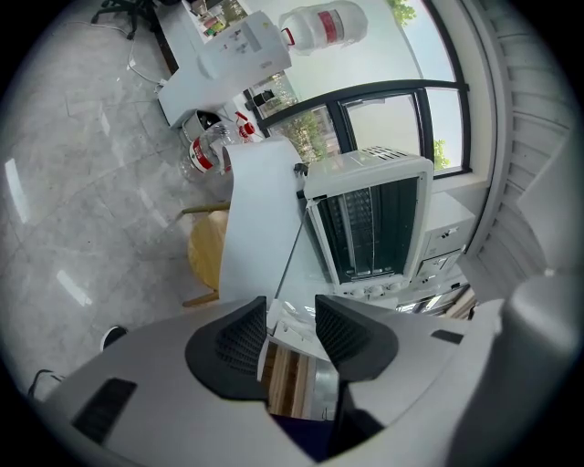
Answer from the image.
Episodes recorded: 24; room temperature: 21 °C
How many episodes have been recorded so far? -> 24 episodes
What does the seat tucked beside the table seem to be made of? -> It seems to be made of light-coloured wood.
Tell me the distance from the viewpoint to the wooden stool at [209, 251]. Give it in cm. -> Around 52.0 cm
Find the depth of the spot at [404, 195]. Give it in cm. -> Around 26.9 cm
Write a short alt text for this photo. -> A wide-angle view from a gripper facing a white toaster oven on a table by a window, with large water bottles nearby.
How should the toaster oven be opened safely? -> Pull its door gently, checking it isn't hot.
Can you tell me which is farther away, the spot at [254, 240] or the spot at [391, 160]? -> The spot at [391, 160]
